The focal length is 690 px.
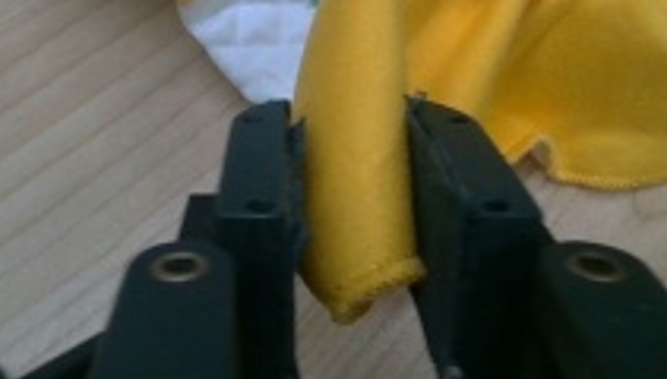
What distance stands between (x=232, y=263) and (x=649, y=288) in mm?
42

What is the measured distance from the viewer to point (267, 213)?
0.254 ft

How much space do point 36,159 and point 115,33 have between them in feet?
0.128

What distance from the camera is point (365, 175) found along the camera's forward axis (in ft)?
0.314

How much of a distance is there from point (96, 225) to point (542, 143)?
103 millimetres

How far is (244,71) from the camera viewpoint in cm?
16.1

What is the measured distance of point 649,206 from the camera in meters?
0.162

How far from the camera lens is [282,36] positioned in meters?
0.162

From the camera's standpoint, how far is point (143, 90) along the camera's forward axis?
0.165 metres

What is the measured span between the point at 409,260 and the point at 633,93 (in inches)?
3.62

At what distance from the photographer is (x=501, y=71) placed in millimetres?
150

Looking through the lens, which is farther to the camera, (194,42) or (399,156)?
(194,42)

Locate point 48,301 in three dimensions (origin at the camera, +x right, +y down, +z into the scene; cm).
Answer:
(-6.1, 2.4, 14.5)

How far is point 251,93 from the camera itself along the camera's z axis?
0.533 ft

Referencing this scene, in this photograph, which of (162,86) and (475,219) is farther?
(162,86)

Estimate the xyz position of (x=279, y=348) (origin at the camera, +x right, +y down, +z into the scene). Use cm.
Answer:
(-0.6, 1.8, 8.2)

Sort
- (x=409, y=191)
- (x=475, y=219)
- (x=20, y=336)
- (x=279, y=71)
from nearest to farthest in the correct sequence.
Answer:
(x=475, y=219), (x=409, y=191), (x=20, y=336), (x=279, y=71)

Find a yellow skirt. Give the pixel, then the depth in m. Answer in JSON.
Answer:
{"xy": [621, 11], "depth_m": 0.148}
